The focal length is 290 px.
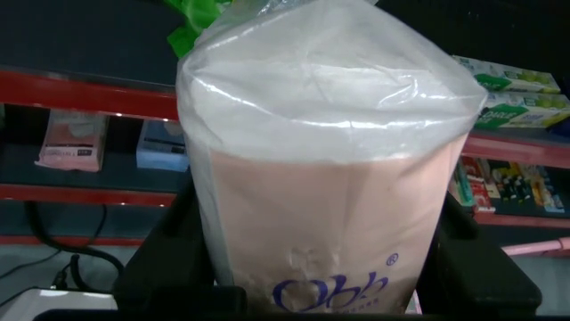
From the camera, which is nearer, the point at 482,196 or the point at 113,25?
the point at 113,25

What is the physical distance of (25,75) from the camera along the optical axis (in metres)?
0.32

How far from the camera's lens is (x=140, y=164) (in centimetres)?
71.3

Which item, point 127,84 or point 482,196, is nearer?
point 127,84

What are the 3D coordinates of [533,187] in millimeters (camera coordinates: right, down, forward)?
(845, 89, 978)

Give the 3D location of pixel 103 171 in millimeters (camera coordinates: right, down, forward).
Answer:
(-427, 25, 692)

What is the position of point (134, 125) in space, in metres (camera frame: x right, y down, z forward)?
(-0.379, -0.091, 0.744)

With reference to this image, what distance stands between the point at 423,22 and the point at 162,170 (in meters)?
0.66

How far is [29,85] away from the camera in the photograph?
0.33 meters

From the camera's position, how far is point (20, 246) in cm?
96.4

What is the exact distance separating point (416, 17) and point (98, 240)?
1110 millimetres

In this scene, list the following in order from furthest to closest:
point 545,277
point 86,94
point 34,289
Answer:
point 545,277 → point 34,289 → point 86,94

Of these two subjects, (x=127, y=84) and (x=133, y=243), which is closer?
(x=127, y=84)

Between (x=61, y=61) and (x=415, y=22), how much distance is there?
0.55 meters

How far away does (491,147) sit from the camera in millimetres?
473

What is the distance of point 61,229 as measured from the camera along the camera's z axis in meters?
0.96

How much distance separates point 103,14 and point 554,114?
2.253 ft

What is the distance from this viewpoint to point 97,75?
0.33m

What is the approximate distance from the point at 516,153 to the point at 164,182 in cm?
73.0

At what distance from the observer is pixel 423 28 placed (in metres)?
0.53

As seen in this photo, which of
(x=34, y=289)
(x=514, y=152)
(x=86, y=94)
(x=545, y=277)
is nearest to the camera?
(x=86, y=94)

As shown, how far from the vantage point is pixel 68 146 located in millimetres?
666

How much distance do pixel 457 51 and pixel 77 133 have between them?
0.83m
